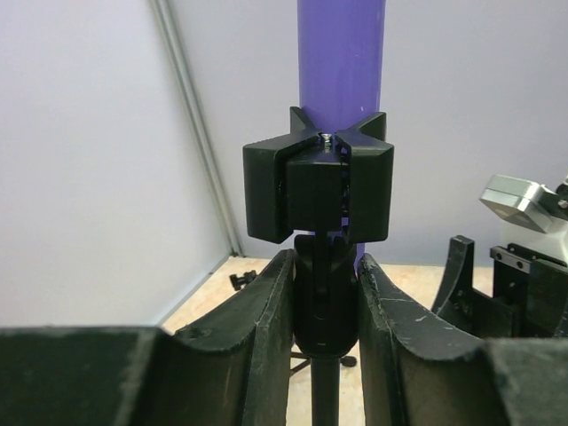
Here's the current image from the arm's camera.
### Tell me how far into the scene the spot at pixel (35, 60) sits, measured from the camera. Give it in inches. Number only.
24.4

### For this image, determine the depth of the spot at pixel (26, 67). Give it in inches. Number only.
24.0

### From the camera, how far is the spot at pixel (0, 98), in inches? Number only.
22.9

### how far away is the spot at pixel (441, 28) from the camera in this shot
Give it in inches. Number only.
24.8

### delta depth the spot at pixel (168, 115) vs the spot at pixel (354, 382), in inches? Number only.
12.3

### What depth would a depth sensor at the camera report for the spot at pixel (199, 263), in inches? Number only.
37.2

